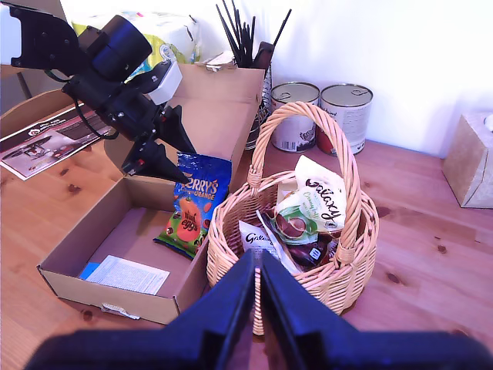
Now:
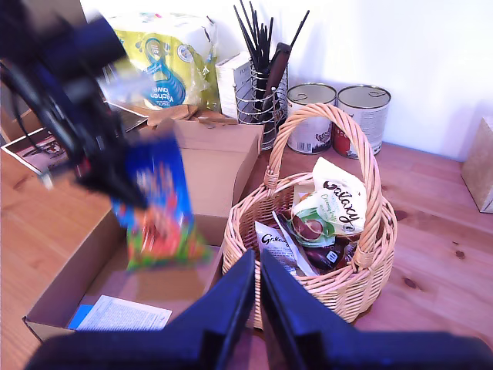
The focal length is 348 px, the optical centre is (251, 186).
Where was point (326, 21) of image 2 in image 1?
[308, 20]
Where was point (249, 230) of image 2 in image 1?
[233, 229]
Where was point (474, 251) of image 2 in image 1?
[456, 245]
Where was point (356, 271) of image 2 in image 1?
[338, 267]
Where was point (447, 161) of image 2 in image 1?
[429, 158]
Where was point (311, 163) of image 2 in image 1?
[294, 162]
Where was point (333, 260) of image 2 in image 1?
[317, 257]
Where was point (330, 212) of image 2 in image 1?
[312, 209]
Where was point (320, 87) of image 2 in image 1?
[304, 86]
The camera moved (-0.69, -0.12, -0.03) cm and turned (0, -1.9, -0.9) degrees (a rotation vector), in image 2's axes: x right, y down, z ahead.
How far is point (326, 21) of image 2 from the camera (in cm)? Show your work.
Match in image 1: (308, 20)
Lens distortion: small
Corrected for the turn = (308, 20) rotated by (0, 1.9, 0.9) degrees = (323, 20)
Disparity in x = 323 - 326 = -3 px, too small to triangulate
Depth ~ 69.1 cm
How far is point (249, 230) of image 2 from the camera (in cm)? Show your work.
Match in image 1: (233, 229)
Lens distortion: small
Corrected for the turn = (233, 229) rotated by (0, 1.9, 0.9) degrees = (244, 229)
Disparity in x = 244 - 249 = -5 px, too small to triangulate
Depth ~ 48.3 cm
